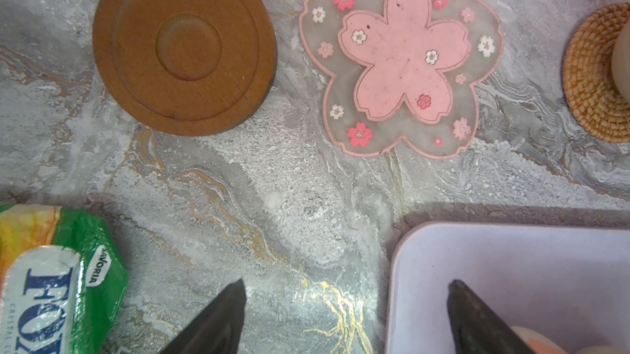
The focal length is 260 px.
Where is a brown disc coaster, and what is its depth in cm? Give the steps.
Position in the image: (186, 42)
Edges: (93, 43), (275, 43)
Size in the image = 275 - 93 = 182 px
Actual size ~ 10.9 cm
Depth = focal length * actual size / size in the image = 260 * 10.9 / 182 = 15.6 cm
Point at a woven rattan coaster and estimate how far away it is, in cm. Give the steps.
Position in the image: (593, 81)
Edges: (594, 11), (618, 142)
Size in the image = sqrt((618 - 594)**2 + (142 - 11)**2) = 133 px
Actual size ~ 10.3 cm
Depth = focal length * actual size / size in the image = 260 * 10.3 / 133 = 20.1 cm
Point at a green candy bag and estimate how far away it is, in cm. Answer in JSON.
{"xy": [42, 291], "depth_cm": 14.8}
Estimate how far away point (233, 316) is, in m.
0.086
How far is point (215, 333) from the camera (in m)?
0.075
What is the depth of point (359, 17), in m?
0.186
